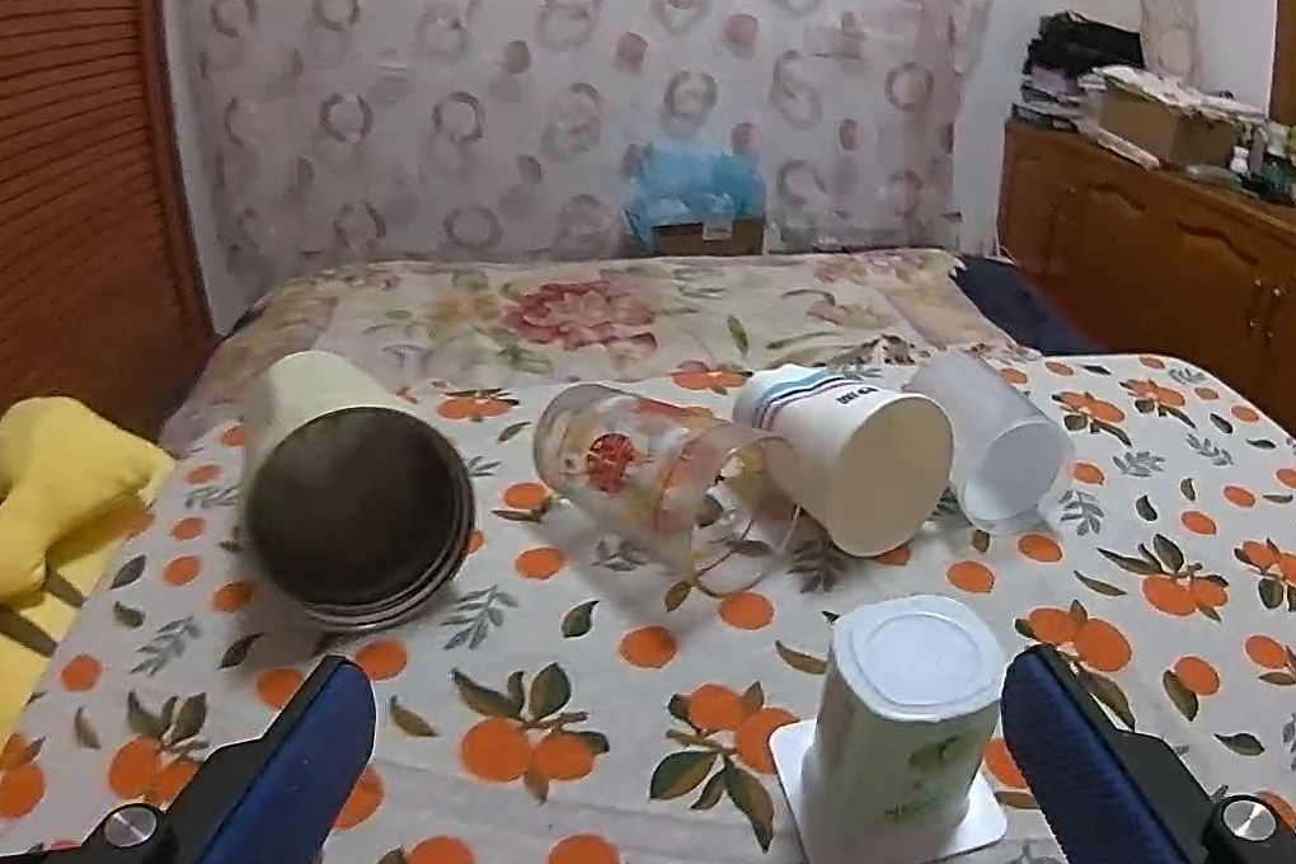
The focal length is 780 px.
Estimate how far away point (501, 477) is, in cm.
38.0
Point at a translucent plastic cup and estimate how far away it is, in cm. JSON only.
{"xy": [666, 477], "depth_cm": 28.2}
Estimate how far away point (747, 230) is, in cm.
204.5
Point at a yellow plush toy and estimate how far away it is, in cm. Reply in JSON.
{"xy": [73, 483], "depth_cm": 44.7}
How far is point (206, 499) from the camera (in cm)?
35.6
